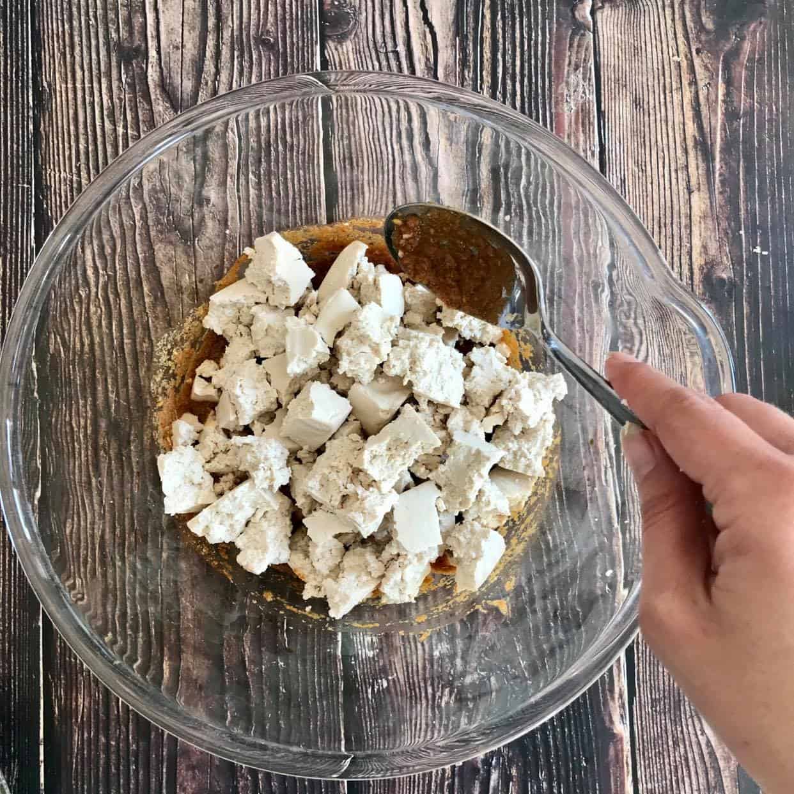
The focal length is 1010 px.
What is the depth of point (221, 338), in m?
0.375
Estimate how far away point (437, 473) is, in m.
0.352
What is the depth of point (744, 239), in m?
0.417
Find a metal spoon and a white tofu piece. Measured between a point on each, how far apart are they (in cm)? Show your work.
Metal spoon: at (486, 282), depth ≈ 34.9 cm
White tofu piece: at (231, 513), depth ≈ 34.9 cm
Offset in the image plane ≈ 11.9 cm
Depth offset = 34.9 − 34.9 = 0.0 cm
Straight-line distance = √(offset in the image plane² + depth offset²) = √(11.9² + 0.0²) = 11.9 cm
